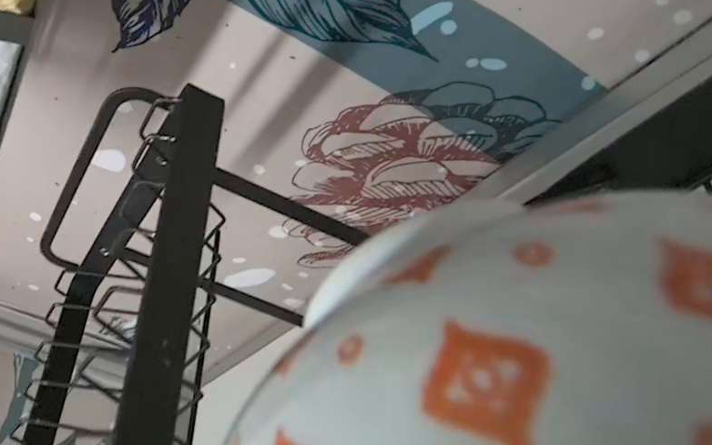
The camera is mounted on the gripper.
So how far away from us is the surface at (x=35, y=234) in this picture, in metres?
0.602 metres
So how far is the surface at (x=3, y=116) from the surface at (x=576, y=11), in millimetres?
335 millimetres
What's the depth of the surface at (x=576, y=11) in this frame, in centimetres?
40.6 centimetres
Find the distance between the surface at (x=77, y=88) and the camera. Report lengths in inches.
17.7 inches
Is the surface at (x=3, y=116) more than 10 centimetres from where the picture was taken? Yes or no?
yes
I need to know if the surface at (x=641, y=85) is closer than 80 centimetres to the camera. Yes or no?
yes
